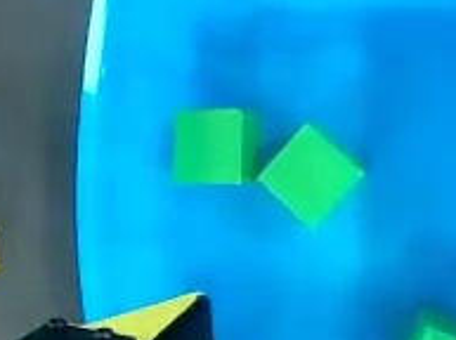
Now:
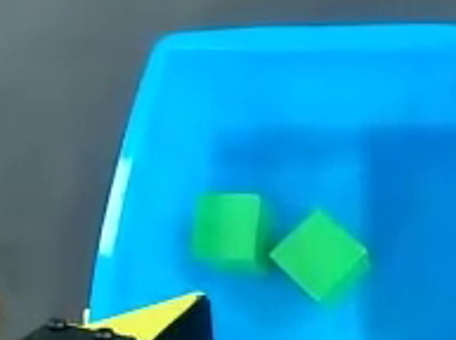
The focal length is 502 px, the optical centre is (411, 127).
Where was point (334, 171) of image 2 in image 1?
[325, 67]
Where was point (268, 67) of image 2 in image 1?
out of view
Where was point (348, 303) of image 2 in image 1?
[343, 219]
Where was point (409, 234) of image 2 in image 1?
[409, 141]
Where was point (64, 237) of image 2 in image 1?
[48, 157]
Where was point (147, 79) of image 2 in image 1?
[101, 4]
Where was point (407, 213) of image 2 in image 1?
[406, 116]
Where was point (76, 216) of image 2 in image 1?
[56, 132]
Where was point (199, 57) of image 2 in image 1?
out of view
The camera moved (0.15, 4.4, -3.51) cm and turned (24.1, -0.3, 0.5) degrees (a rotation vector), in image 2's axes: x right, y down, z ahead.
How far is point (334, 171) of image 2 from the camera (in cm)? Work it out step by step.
Match in image 1: (325, 67)
Lens distortion: small
Corrected for the turn = (325, 67) rotated by (-24.1, 0.3, -0.5) degrees = (325, 284)
Disparity in y = 284 − 171 = 113 px
Pixels from centre = 284 − 127 = 157 px
Depth = (focal length × move down − pixels from centre × move ahead) ÷ disparity = (502 × 4.4 − 157 × (-3.51)) ÷ 113 = (2208.8 − (-551.07)) ÷ 113 = 2759.87 ÷ 113 = 24.4 cm
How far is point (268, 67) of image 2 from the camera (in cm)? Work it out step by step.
Match in image 1: out of view, so can't triangulate
Depth by eye ≈ 21.3 cm
